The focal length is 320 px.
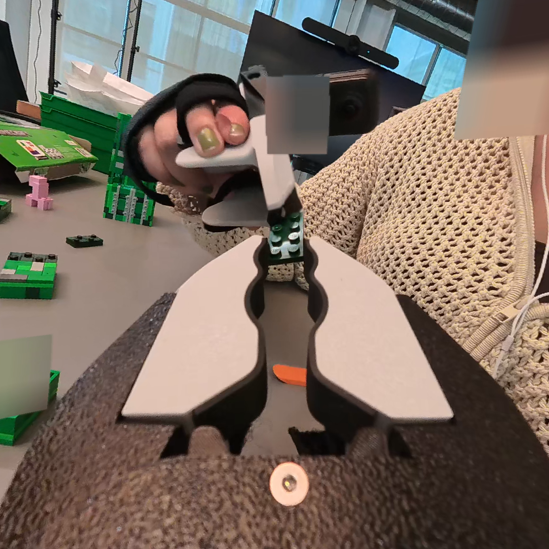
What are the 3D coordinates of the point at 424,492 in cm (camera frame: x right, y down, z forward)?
(2.3, 3.3, 4.9)

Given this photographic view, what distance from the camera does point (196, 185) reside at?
0.231 m

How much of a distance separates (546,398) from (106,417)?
0.233 metres

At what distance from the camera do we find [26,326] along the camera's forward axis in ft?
0.733

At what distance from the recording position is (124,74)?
3.670 meters

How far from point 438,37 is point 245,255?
4.950 m

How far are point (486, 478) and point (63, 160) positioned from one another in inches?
25.24

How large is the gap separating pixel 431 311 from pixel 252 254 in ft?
0.630

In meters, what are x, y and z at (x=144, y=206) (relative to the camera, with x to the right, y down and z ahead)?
(-0.192, -0.102, 0.475)

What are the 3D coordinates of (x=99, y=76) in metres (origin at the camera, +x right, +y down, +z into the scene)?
(-0.355, -0.404, 0.645)

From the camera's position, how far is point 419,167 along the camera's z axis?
29.8 cm

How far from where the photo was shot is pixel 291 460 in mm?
54

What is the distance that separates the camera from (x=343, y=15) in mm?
3614

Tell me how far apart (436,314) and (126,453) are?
240 millimetres

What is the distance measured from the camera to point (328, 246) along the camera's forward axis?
0.381 ft

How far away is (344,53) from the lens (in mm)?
2683

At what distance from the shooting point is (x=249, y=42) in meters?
2.590

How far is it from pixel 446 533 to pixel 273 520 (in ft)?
0.080
